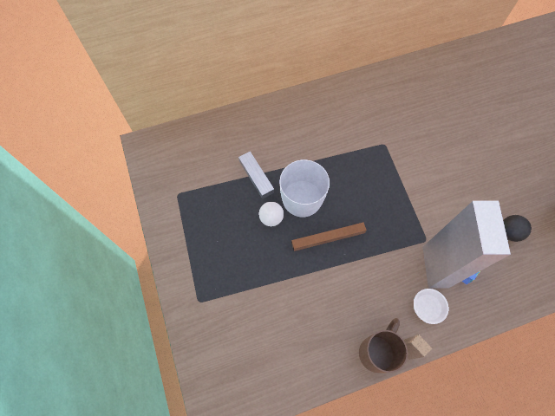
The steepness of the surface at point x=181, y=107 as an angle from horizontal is 90°.
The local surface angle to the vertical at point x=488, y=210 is 90°.
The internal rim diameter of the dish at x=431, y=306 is 6 cm.
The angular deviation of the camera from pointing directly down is 23°.
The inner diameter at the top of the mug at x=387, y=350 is 7 cm.
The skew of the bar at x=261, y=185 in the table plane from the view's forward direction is 30°.
